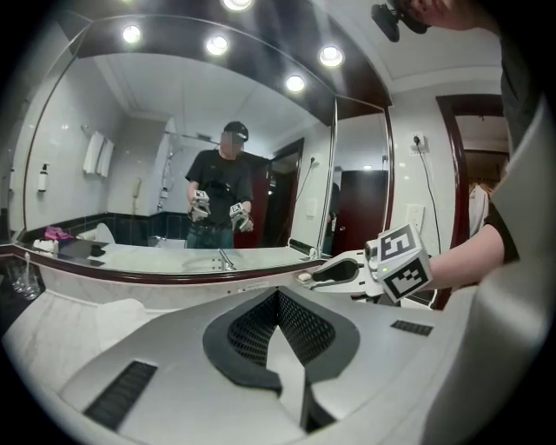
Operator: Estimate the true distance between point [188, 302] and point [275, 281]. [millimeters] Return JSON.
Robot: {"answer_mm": 329}
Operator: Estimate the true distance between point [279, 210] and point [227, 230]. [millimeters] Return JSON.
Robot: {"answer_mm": 957}
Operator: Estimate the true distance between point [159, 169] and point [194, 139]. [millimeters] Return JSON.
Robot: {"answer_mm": 635}
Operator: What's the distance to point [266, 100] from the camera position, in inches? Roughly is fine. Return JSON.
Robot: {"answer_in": 38}
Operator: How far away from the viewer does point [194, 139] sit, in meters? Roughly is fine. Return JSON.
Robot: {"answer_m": 1.51}
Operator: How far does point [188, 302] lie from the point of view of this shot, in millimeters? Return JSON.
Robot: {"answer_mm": 329}
